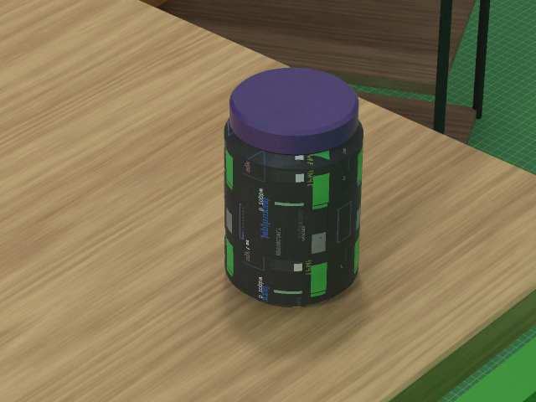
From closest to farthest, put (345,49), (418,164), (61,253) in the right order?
(61,253)
(418,164)
(345,49)

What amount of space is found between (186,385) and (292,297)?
0.08m

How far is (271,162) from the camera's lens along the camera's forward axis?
106.3 centimetres

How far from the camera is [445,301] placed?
112.2cm

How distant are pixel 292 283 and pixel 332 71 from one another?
109.1 cm

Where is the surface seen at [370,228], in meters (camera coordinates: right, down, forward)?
(0.058, 0.015, 1.179)

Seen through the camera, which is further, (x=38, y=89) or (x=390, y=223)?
(x=38, y=89)

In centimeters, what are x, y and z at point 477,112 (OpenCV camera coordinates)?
(24.9, -10.5, 249.2)

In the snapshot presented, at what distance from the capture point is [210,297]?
3.686 feet

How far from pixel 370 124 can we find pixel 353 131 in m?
0.20

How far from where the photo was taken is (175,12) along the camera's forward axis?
2.28 metres

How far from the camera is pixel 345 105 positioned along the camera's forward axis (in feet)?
3.52

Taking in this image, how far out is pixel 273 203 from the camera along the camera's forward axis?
1074 mm

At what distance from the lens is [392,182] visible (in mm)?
1218

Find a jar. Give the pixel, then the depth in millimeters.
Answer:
(292, 187), 1067 millimeters

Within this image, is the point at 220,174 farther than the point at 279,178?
Yes

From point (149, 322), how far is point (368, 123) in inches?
9.24

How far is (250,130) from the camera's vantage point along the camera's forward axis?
41.79 inches
